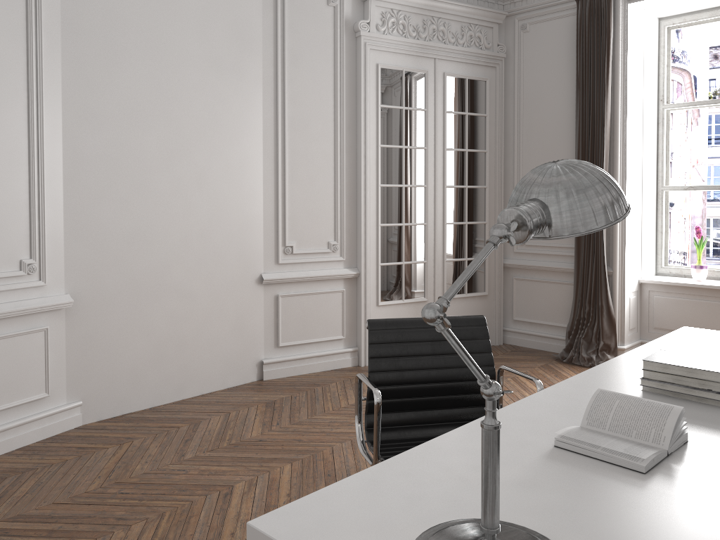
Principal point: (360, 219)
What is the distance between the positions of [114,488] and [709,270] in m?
4.90

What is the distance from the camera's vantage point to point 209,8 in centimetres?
440

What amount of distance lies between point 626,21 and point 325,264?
10.5ft

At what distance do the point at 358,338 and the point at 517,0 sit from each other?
345 cm

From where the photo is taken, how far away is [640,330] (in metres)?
5.47

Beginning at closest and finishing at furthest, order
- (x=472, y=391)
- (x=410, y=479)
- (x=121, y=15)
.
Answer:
(x=410, y=479)
(x=472, y=391)
(x=121, y=15)

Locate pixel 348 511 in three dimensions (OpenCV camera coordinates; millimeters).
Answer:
(-23, 582, 1240)

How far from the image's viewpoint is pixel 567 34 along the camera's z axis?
5.52 metres

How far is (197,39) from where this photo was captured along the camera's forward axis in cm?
433

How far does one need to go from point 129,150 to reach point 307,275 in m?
1.67

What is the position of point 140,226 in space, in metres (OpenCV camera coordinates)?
(-1.43, 0.04, 4.06)

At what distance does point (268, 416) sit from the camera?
396cm

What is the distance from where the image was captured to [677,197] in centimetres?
806

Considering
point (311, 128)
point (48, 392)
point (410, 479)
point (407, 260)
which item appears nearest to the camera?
point (410, 479)

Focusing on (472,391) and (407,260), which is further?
(407,260)

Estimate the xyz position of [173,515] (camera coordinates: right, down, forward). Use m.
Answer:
(-0.81, 1.29, 2.71)

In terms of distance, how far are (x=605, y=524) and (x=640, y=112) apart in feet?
16.0

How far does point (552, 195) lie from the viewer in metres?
1.08

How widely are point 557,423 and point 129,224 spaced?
10.2 ft

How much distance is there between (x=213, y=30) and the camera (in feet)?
14.5

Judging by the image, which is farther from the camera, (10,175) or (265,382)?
(265,382)

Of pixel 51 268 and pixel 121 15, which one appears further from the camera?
pixel 121 15

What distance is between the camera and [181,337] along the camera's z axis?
14.0ft
